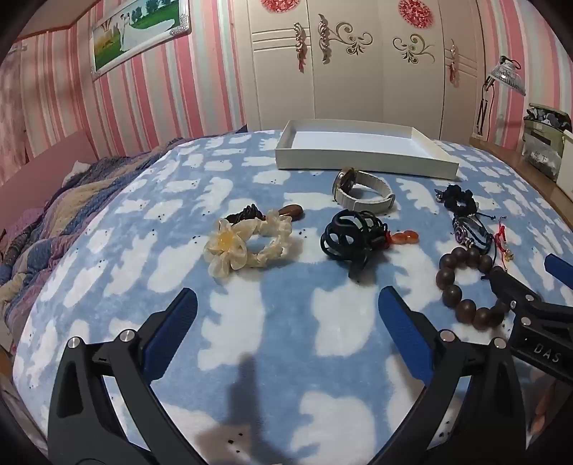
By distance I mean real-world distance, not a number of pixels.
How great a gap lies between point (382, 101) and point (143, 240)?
4.209 ft

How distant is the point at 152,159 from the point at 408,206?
1455 mm

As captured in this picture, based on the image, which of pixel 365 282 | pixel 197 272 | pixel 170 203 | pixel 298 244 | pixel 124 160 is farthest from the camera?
pixel 124 160

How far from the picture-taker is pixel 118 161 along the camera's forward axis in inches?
57.47

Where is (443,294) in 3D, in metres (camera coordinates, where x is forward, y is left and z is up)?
(0.148, -0.134, -0.057)

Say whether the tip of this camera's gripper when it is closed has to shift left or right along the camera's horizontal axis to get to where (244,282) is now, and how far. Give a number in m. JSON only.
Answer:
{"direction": "left", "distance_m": 0.036}

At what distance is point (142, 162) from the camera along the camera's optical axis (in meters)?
1.198

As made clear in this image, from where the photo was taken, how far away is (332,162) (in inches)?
13.11

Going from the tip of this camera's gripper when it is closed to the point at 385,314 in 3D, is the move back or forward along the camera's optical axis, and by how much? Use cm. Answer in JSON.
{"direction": "back", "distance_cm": 2.8}

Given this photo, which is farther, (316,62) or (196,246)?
(316,62)

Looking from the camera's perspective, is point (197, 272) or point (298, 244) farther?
point (298, 244)

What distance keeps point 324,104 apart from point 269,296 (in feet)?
3.860

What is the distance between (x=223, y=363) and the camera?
5.08 inches

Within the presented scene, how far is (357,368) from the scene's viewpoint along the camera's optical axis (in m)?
0.120

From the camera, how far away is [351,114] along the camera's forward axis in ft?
3.564

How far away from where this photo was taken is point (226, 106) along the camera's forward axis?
5.265 ft

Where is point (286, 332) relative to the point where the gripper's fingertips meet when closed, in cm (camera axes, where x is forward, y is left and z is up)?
(1.8, 0.0, -4.1)

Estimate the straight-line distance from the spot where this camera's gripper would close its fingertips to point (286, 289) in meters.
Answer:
0.050

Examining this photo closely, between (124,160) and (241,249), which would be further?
(124,160)

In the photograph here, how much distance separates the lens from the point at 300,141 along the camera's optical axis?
1.514 feet

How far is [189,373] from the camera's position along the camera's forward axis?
12.1cm

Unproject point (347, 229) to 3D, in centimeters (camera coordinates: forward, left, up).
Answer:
(17.4, -5.0, -0.1)

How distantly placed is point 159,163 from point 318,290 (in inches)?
18.80

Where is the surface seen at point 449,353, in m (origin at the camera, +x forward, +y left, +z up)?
(0.052, -0.058, -0.044)

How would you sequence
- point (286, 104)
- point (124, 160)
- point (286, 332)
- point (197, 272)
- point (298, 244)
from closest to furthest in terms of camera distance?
point (286, 332) < point (197, 272) < point (298, 244) < point (286, 104) < point (124, 160)

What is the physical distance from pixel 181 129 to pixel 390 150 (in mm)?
1937

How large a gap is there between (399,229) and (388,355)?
0.143m
